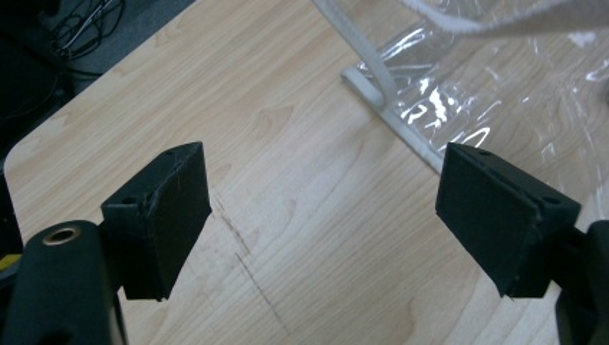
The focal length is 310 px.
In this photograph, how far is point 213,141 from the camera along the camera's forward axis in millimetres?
258

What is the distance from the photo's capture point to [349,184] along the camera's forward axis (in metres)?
0.218

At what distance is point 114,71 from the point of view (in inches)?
12.57

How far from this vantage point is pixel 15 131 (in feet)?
3.882

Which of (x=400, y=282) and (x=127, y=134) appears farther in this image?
(x=127, y=134)

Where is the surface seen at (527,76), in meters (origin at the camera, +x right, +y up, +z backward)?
(0.154, 0.066, -0.213)

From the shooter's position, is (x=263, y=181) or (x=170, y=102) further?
(x=170, y=102)

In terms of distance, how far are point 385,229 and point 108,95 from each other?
29.3cm

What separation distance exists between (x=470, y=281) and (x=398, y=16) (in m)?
0.207

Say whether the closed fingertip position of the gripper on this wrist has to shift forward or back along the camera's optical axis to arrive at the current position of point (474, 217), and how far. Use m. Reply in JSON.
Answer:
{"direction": "back", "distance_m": 0.022}

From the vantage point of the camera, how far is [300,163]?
0.232m

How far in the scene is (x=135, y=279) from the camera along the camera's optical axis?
73 mm

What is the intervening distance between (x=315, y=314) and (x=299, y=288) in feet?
0.060

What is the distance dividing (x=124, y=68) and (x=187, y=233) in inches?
11.90

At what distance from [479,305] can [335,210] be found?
99mm

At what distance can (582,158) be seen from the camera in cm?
18.7

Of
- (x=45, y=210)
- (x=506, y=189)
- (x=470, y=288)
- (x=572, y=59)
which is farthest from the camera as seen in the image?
(x=45, y=210)

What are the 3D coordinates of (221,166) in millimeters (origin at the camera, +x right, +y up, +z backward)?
(-66, 5, -248)

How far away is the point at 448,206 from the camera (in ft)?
0.318

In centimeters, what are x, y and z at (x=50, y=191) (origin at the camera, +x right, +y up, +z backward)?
(-23.2, -1.8, -28.3)

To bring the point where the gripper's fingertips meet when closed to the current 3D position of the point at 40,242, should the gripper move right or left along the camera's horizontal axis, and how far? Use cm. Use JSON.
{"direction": "left", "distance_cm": 5.9}

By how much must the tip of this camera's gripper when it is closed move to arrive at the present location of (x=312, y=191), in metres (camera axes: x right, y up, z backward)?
(0.001, -0.018, -0.114)

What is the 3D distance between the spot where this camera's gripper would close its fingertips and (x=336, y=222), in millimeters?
110

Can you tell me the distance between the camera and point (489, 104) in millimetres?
212

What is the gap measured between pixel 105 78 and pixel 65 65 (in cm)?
130.0

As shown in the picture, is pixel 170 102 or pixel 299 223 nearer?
pixel 299 223

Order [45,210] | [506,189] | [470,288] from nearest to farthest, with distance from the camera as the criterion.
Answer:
[506,189] < [470,288] < [45,210]
